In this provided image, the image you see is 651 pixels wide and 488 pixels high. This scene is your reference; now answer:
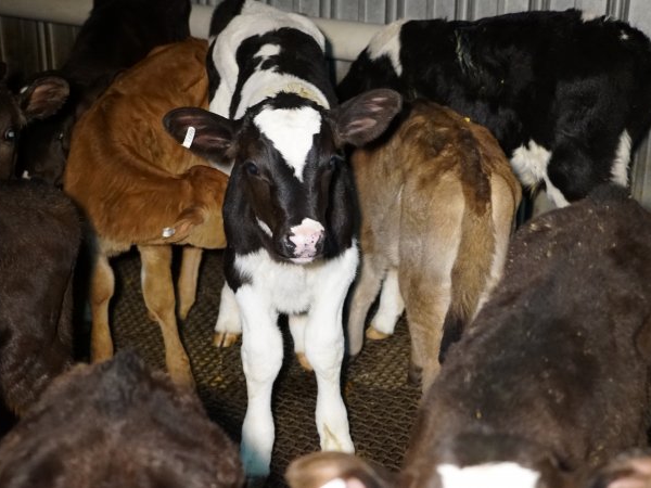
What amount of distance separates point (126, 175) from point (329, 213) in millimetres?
1386

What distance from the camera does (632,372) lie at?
139 inches

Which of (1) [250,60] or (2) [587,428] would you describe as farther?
(1) [250,60]

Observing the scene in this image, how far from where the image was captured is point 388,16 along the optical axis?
7415 millimetres

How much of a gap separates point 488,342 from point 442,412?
15.2 inches

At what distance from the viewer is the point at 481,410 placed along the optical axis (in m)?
3.12

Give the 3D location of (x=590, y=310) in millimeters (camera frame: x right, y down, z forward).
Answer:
(951, 239, 3605)

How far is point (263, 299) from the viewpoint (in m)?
4.76

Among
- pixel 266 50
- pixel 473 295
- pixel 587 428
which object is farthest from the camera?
pixel 266 50

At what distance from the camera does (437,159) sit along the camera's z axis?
4965 mm

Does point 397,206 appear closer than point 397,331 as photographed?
Yes

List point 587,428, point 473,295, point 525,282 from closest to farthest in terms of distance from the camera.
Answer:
point 587,428 < point 525,282 < point 473,295

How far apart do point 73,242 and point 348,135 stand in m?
1.37

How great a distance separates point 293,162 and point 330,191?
1.07 ft

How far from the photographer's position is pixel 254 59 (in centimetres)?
555

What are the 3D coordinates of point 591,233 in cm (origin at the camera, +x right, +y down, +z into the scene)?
(105, -4, 396)

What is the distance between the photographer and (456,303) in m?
4.67

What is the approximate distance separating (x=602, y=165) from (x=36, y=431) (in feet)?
13.2

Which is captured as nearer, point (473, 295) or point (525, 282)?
point (525, 282)

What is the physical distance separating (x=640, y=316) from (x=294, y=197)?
1.54 m

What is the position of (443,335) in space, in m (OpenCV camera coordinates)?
(0.55, 0.43, 4.67)

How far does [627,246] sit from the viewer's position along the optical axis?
393cm

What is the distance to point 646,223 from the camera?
4.09 metres
